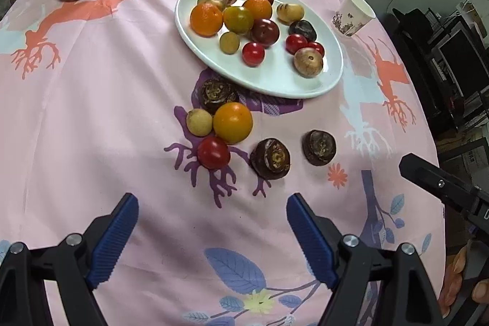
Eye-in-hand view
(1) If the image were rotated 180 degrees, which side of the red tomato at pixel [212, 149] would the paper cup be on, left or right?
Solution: Left
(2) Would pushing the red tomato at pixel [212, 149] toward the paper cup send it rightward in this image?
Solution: Yes
